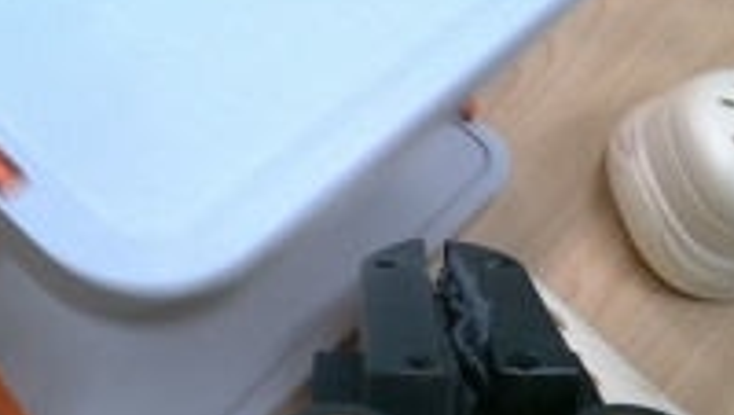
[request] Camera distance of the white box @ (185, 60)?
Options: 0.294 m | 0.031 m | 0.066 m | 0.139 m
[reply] 0.139 m
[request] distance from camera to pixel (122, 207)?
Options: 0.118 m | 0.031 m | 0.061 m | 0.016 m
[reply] 0.118 m
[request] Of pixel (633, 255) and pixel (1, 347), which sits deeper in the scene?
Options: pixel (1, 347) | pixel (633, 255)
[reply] pixel (633, 255)
